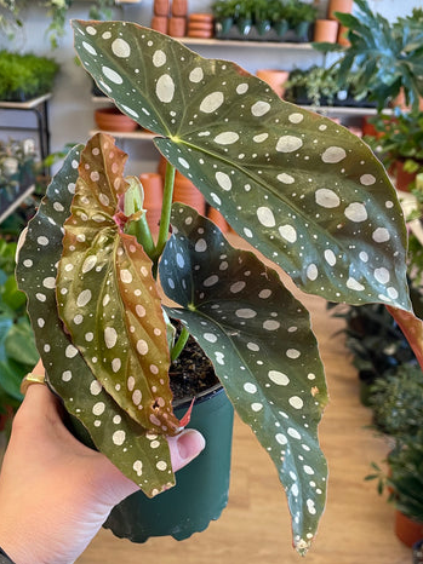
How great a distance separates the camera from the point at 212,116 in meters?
0.60

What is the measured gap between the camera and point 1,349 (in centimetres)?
177

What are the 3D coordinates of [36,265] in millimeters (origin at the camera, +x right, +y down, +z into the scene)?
(-181, -17, 642)

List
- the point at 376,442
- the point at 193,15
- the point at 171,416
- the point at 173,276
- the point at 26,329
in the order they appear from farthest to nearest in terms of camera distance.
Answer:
the point at 193,15, the point at 376,442, the point at 26,329, the point at 173,276, the point at 171,416

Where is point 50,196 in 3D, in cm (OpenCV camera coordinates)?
(-18, -9, 68)

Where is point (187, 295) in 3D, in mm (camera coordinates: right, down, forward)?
(-28, 16, 716)

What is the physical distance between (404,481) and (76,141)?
3702mm

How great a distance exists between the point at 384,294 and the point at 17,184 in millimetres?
2464

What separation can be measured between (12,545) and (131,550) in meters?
1.35

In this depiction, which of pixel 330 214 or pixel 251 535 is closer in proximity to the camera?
pixel 330 214

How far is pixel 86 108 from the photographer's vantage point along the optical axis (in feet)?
15.1

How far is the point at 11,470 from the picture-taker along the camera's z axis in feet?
2.33

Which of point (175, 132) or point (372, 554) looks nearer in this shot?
point (175, 132)

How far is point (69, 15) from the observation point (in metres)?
4.42

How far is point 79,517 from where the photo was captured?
671mm

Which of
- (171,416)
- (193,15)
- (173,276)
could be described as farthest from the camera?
(193,15)

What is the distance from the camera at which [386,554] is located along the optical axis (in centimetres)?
196

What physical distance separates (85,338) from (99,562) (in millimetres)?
1531

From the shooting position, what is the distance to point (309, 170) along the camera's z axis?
1.82 ft

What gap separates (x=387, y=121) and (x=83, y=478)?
263 cm

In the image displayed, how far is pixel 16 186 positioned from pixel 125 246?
7.73ft

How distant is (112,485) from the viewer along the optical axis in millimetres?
653
